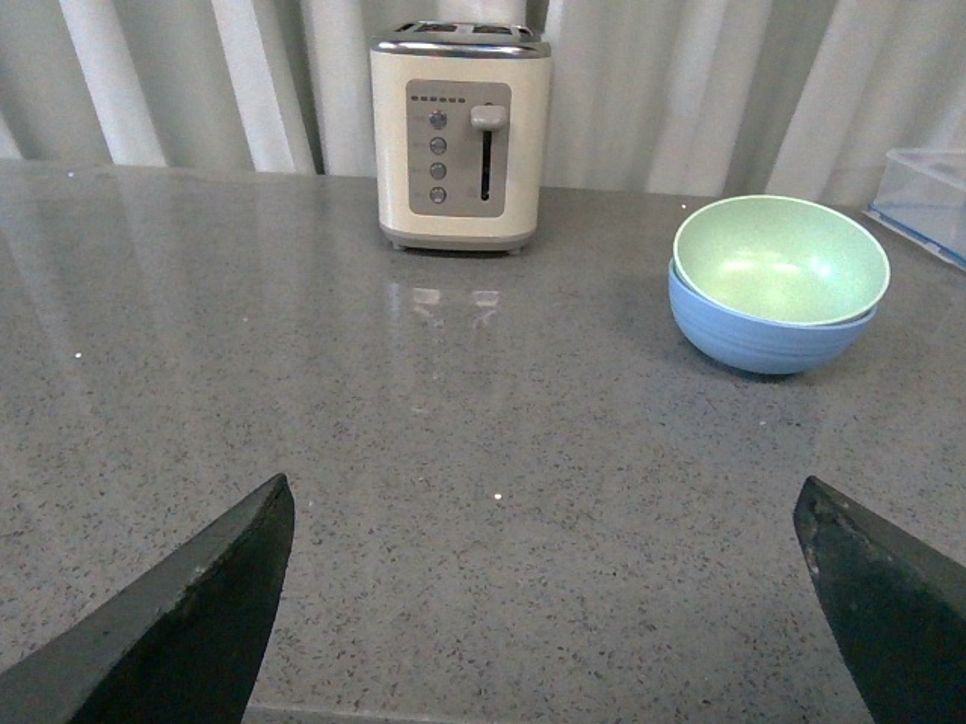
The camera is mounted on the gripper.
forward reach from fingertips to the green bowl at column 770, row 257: 362 mm
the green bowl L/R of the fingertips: Right
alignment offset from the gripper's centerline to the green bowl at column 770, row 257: 212 mm to the right and 84 mm down
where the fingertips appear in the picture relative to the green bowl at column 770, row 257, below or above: Below
